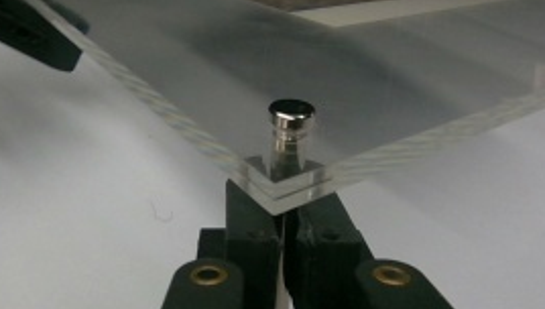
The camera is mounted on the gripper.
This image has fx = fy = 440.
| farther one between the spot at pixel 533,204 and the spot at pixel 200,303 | The spot at pixel 533,204. |
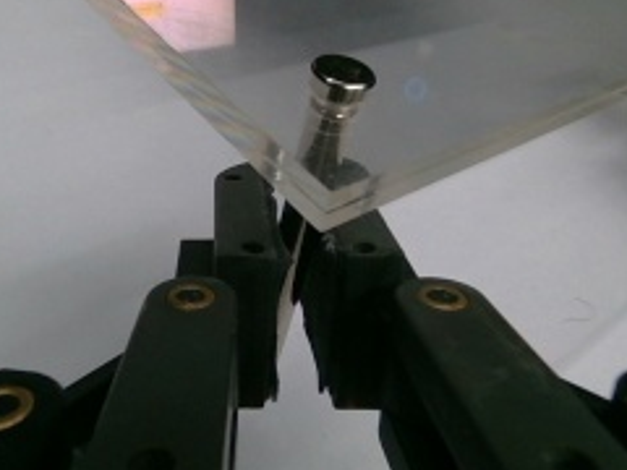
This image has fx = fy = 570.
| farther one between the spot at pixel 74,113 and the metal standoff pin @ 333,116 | The spot at pixel 74,113. |
